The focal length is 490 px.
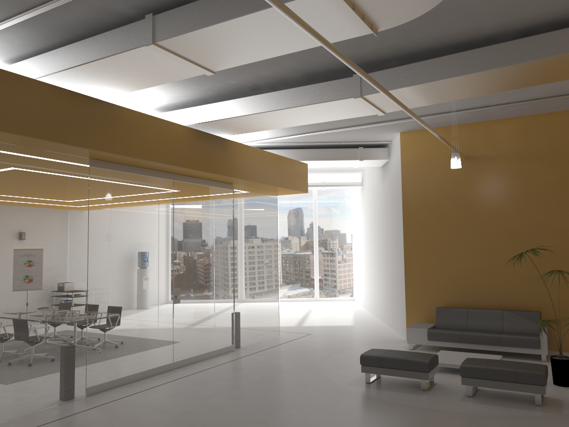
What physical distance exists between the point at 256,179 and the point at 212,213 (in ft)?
3.71

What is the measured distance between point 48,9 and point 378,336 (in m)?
8.86

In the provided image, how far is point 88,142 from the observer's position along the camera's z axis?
636 cm

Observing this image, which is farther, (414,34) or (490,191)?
(490,191)

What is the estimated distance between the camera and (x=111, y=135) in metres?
6.69

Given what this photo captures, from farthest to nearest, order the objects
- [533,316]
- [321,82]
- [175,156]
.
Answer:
[533,316] → [175,156] → [321,82]

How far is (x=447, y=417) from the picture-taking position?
5.67 meters

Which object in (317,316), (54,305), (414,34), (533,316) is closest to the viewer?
(414,34)

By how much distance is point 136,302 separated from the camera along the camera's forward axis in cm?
759

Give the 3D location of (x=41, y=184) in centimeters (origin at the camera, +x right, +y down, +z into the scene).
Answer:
(-311, -37, 630)

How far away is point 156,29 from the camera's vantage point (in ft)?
16.7

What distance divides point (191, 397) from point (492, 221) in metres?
6.69

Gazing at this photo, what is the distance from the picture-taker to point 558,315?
916 cm

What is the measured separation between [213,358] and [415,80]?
19.3 ft

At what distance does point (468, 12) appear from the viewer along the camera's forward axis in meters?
5.37

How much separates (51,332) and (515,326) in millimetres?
7780

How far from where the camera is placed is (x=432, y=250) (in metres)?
10.4

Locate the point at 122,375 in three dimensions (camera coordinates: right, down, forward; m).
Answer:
(-2.39, 2.39, 7.28)

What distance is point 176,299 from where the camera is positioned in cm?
833

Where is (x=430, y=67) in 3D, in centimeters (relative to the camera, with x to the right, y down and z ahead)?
(184, -184, 622)

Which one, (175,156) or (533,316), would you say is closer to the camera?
(175,156)

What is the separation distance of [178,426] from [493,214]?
727 cm

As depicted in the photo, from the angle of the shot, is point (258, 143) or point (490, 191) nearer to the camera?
point (490, 191)
